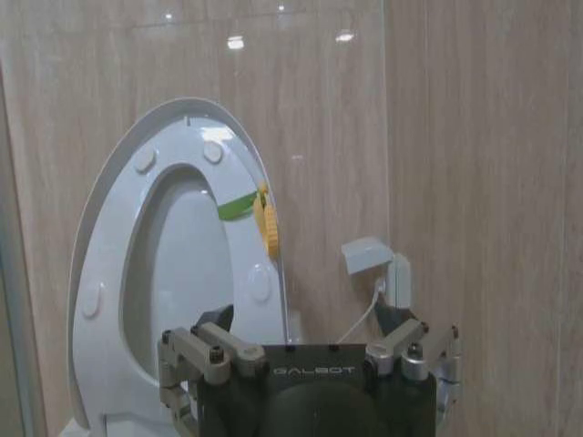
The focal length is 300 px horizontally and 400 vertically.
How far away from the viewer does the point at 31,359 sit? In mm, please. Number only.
851

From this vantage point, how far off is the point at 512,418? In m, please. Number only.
0.38

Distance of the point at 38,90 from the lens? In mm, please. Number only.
821

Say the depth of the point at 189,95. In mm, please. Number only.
814

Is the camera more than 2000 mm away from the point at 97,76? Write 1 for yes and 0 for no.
0

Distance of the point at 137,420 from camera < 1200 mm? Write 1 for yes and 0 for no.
1

